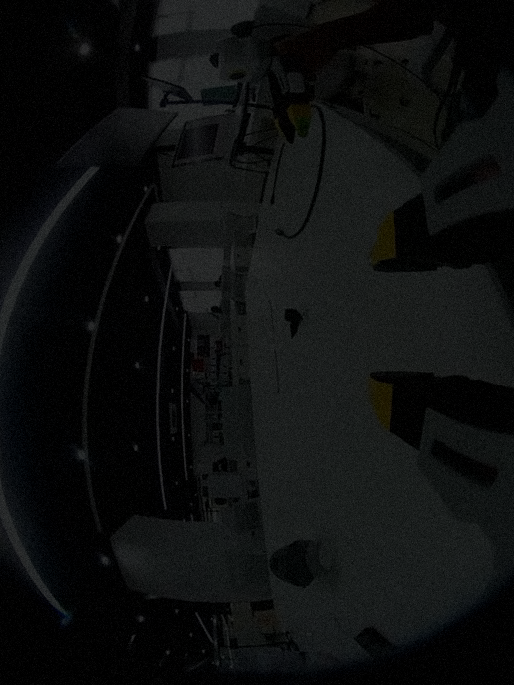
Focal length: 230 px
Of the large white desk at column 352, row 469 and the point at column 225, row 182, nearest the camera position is the large white desk at column 352, row 469.
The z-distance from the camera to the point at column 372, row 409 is 21.6 cm.
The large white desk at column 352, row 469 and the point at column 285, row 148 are 74.6 cm apart.
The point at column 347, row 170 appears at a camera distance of 23.8 cm.
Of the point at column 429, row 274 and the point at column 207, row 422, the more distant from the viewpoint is the point at column 207, row 422.
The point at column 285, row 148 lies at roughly 49.8 cm from the camera.
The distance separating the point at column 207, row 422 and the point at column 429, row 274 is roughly 633.2 cm.
